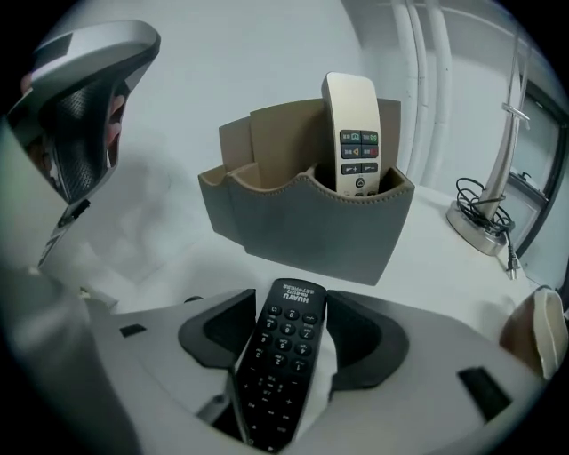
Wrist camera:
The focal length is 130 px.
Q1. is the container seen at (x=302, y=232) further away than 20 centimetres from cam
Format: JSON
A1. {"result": false}

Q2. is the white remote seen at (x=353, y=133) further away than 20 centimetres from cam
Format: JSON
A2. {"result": false}

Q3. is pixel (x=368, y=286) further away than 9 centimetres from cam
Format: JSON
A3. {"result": true}

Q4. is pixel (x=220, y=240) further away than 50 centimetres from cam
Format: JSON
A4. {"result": false}

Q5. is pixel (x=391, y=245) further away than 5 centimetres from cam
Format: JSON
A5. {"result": true}

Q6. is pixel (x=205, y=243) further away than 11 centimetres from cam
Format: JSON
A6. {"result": true}

